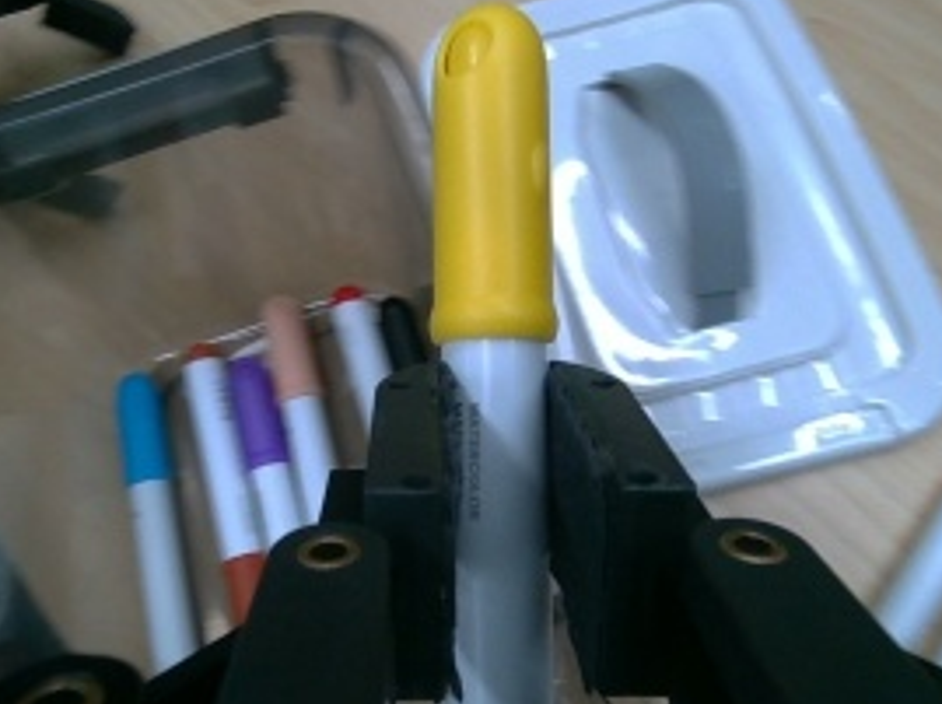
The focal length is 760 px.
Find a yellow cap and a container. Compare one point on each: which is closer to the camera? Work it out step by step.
Yellow cap: pixel (495, 176), depth: about 10.8 cm
Container: pixel (250, 229), depth: about 27.9 cm
Compare the depths: 10.8 < 27.9
Answer: yellow cap
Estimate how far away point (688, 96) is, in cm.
28.6
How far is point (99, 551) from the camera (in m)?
0.294
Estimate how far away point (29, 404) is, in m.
0.308
